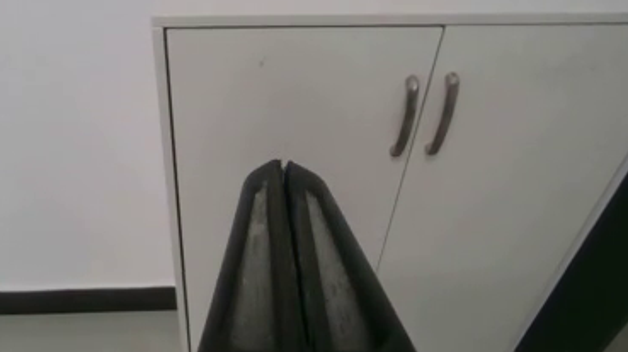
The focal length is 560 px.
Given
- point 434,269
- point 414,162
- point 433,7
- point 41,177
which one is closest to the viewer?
point 433,7

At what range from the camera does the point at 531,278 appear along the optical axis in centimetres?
89.9

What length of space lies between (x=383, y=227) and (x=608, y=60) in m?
0.318

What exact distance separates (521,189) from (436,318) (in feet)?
0.932

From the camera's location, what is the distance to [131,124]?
3.129 ft

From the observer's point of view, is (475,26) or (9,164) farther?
(9,164)

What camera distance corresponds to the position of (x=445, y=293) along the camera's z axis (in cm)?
89.3

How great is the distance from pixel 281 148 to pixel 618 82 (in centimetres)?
38.5

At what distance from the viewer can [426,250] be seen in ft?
2.681

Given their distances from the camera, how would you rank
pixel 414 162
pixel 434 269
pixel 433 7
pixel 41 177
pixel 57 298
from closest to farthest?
1. pixel 433 7
2. pixel 414 162
3. pixel 434 269
4. pixel 41 177
5. pixel 57 298

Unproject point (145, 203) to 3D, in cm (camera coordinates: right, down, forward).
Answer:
(-33.7, 5.3, 107.3)

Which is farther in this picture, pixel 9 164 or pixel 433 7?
pixel 9 164

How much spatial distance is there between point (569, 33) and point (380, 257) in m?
0.361

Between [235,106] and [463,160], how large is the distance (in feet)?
0.972

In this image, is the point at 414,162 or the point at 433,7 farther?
the point at 414,162

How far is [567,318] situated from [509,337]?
8.59 inches

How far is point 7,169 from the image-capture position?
3.174ft

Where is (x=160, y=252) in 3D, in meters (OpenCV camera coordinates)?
(-0.333, 0.165, 1.166)

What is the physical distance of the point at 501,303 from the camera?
93.3 cm

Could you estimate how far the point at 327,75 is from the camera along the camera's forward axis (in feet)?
1.958

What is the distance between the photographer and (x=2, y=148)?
93.8 centimetres

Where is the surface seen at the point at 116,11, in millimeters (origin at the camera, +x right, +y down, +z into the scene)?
(-302, -253, 828)

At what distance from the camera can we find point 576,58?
648 mm
